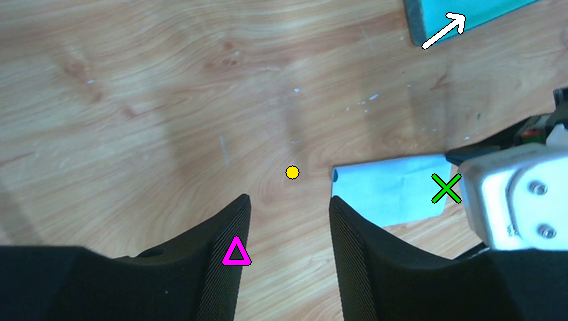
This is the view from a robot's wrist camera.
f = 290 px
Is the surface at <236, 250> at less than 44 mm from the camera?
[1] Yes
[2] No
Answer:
2
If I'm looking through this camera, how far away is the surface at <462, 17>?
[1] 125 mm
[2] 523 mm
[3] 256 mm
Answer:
3
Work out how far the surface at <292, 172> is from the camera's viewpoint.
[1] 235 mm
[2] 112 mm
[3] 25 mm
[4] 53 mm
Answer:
1
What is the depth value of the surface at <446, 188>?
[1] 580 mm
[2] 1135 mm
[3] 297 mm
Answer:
3
